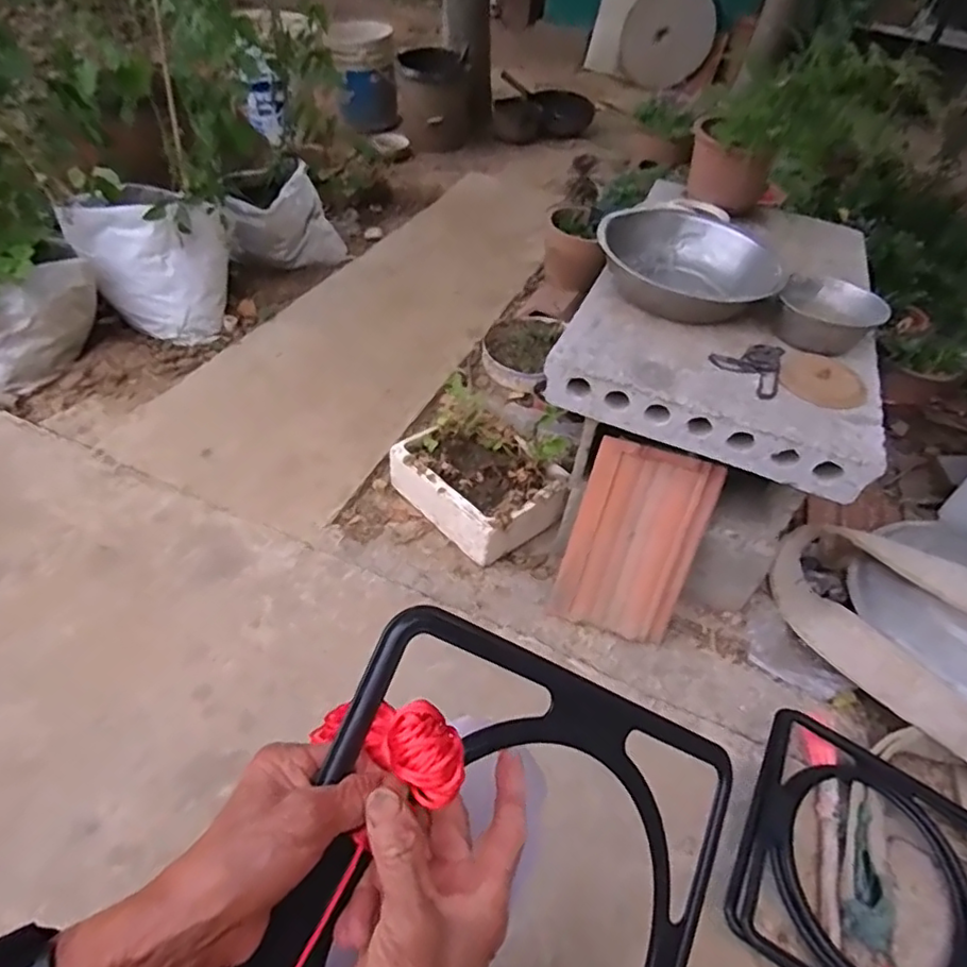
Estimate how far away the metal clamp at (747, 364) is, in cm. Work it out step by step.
Opposite edges: (708, 357), (782, 357)
Real span ≈ 11.5 cm
Apparent span = 782 − 708 = 74 px
Focal length ≈ 620 px
Depth = focal length × real span / apparent span = 620 × 11.5 / 74 = 96.4 cm
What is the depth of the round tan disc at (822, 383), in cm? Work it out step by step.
Opposite edges: (779, 372), (866, 391)
Real span ≈ 13.8 cm
Apparent span = √((866 − 779)² + (391 − 372)²) = 89 px
Depth = focal length × real span / apparent span = 620 × 13.8 / 89 = 96.1 cm
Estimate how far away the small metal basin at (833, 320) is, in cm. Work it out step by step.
Opposite edges: (777, 316), (890, 315)
Real span ≈ 18.5 cm
Apparent span = √((890 − 777)² + (316 − 315)²) = 113 px
Depth = focal length × real span / apparent span = 620 × 18.5 / 113 = 101.5 cm
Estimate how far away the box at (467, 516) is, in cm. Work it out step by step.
Opposite edges: (389, 455), (562, 511)
Real span ≈ 36.4 cm
Apparent span = √((562 − 389)² + (511 − 455)²) = 182 px
Depth = focal length × real span / apparent span = 620 × 36.4 / 182 = 124.0 cm
